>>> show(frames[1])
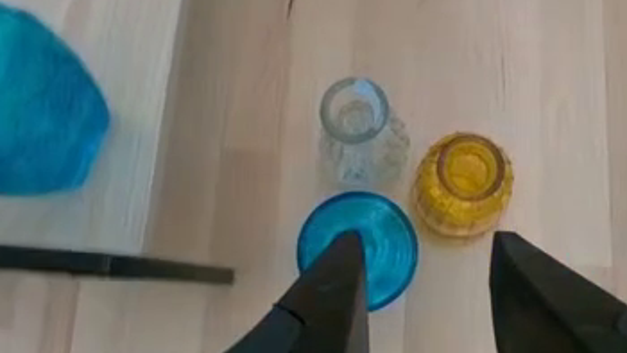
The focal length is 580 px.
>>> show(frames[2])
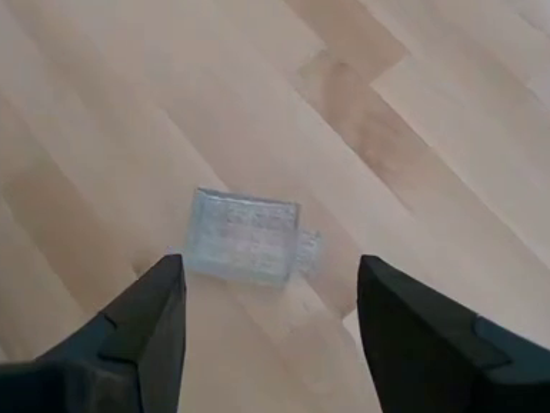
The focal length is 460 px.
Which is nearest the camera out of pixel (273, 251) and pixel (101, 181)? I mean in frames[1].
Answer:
Pixel (101, 181)
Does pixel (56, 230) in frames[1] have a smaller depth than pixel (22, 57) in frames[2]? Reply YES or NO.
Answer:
YES
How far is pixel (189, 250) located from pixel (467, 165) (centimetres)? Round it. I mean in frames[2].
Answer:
22 centimeters
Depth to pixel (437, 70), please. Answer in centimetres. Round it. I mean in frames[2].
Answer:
39 centimeters
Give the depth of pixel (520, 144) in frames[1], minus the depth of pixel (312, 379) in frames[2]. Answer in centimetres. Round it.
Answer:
8 centimeters
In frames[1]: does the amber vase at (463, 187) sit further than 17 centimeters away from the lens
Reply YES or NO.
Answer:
YES
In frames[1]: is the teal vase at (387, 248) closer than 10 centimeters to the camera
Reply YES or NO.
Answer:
NO
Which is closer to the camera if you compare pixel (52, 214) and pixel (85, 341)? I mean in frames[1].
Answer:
Pixel (52, 214)
